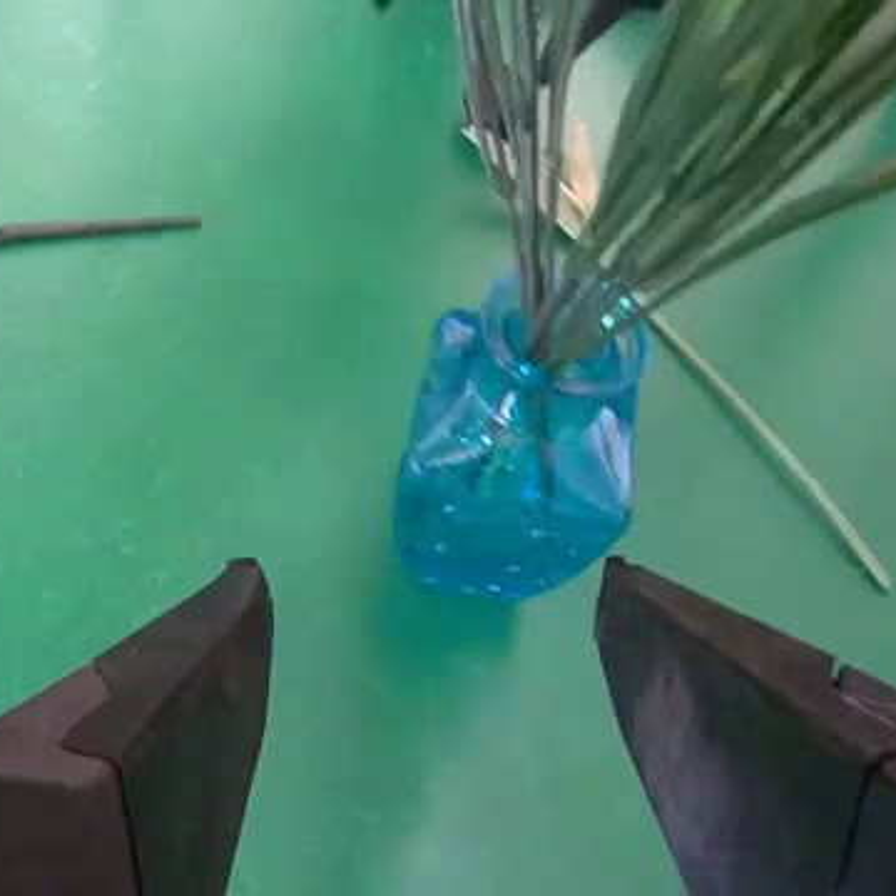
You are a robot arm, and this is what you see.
Query: How far is the thin stem seen at (x=16, y=237) from my fingertips?
Result: 13.6 inches
